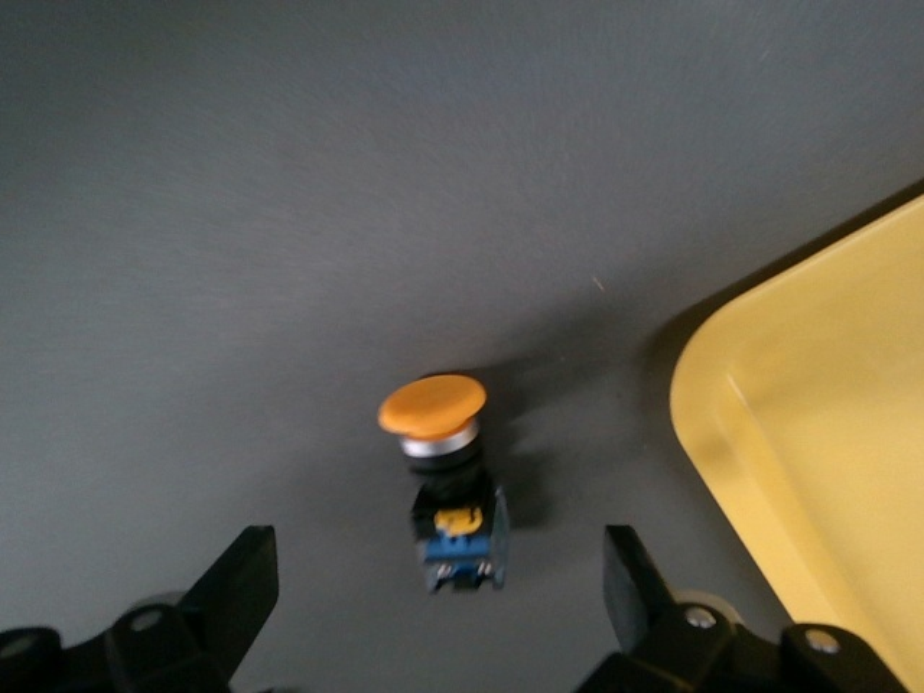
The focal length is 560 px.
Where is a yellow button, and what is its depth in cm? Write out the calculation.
Pixel: (430, 407)
Endpoints: (380, 407), (481, 407)
Size in the image = 481 - 380 = 101 px
True size ≈ 3.6 cm
Depth = focal length · true size / size in the image = 560 · 3.6 / 101 = 20.0 cm
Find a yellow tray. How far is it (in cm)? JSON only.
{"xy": [797, 390], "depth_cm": 19.7}
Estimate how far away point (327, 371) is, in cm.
22.2
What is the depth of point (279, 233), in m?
0.205
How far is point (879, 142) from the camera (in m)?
0.169
